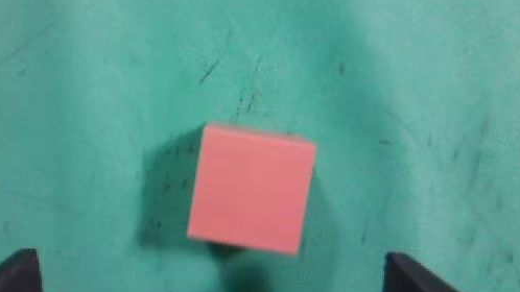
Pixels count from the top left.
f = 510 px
**Question:** What is the forward (approach-axis) distance from the jaw tips to the cube block near (x=253, y=186)? No need to be exact. Tell me briefly.
**Answer:** Approx. 1 inch.

**Question:** Relative to where the hand is now, is the cube block near (x=253, y=186) left or right? Tell me briefly.
**Answer:** Right, that's it.

